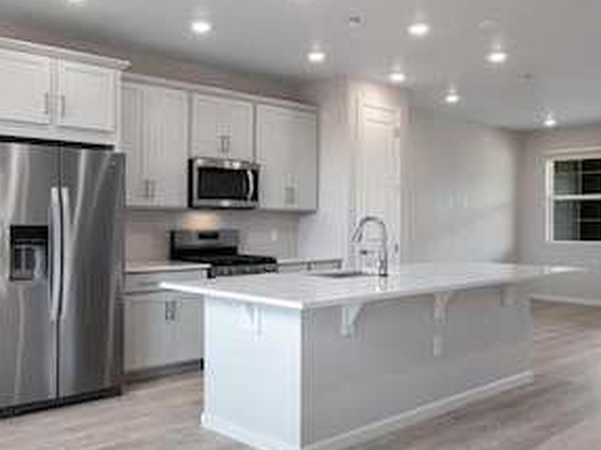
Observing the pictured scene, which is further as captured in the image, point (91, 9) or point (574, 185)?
point (574, 185)

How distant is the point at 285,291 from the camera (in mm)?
3229

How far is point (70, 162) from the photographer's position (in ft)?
13.4

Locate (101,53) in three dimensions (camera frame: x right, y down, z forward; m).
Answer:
(-1.64, -1.40, 5.12)

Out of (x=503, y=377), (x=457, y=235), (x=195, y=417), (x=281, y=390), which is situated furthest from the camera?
(x=457, y=235)

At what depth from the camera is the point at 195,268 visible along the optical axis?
4996 millimetres

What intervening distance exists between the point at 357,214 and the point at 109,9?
118 inches

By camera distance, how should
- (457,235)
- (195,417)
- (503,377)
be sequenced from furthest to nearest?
(457,235) > (503,377) > (195,417)

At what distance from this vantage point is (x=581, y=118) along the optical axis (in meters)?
8.84

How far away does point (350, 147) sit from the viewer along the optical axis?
20.0ft

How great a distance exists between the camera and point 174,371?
198 inches

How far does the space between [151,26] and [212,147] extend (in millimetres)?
1241

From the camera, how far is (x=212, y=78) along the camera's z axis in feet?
19.2

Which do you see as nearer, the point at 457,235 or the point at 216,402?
the point at 216,402

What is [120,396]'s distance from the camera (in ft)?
14.3

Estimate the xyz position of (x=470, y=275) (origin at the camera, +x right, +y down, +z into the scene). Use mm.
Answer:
(1067, 318, 4145)

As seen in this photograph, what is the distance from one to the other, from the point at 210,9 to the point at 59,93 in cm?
115

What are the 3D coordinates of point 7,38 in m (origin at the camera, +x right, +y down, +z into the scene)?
(-2.04, -1.30, 4.32)

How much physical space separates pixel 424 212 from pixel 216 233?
3626 mm

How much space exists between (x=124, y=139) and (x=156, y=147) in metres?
0.28

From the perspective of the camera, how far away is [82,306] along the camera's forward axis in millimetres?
4141

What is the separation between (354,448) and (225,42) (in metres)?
3.16

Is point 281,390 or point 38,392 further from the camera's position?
point 38,392
